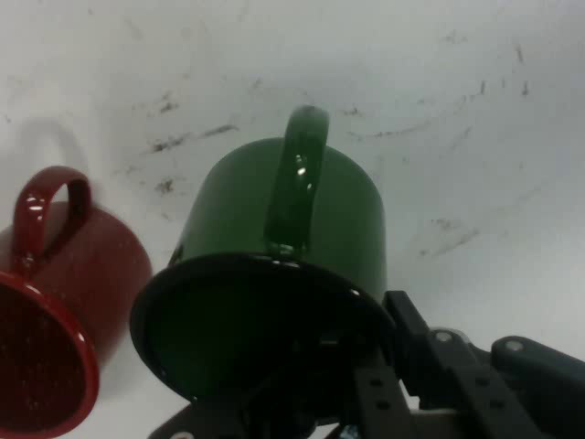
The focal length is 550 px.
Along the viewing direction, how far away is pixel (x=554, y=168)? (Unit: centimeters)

Around 26.5 centimeters.

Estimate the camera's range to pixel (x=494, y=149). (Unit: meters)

About 0.265 meters.

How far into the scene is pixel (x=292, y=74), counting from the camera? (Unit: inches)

Roughly 10.3 inches.

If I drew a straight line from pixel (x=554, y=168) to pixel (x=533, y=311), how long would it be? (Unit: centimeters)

Looks like 8.1 centimeters.

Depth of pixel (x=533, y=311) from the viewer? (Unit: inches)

The depth is 11.8 inches.

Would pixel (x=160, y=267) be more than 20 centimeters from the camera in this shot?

yes

